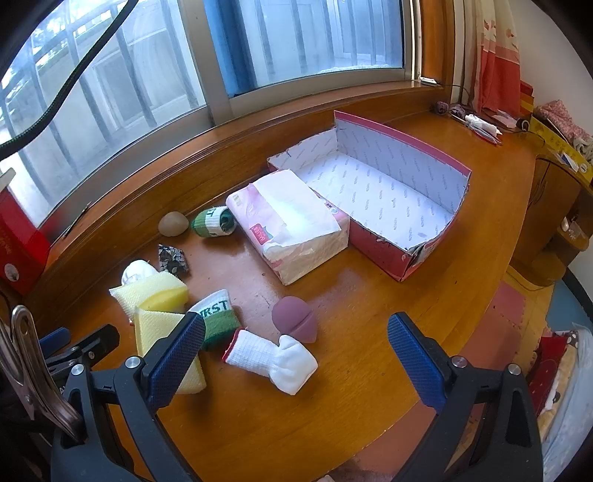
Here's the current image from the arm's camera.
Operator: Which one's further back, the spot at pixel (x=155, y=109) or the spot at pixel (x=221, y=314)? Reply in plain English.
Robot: Of the spot at pixel (x=155, y=109) and the spot at pixel (x=221, y=314), the one sitting further away is the spot at pixel (x=155, y=109).
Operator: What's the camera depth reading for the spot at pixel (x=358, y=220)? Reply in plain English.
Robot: The camera is separated from the spot at pixel (x=358, y=220) by 303 mm.
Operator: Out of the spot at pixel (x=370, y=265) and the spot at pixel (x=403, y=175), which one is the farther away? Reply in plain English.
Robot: Of the spot at pixel (x=370, y=265) and the spot at pixel (x=403, y=175), the more remote from the camera is the spot at pixel (x=403, y=175).
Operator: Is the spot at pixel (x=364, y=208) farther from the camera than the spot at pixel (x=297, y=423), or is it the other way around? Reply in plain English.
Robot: Between the spot at pixel (x=364, y=208) and the spot at pixel (x=297, y=423), the greater distance from the camera belongs to the spot at pixel (x=364, y=208).
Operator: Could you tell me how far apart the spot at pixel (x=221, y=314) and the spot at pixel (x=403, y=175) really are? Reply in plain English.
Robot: The Euclidean distance from the spot at pixel (x=221, y=314) to the spot at pixel (x=403, y=175) measures 338 mm.
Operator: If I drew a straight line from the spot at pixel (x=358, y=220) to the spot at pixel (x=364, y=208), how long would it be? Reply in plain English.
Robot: The distance of the spot at pixel (x=358, y=220) from the spot at pixel (x=364, y=208) is about 26 mm.
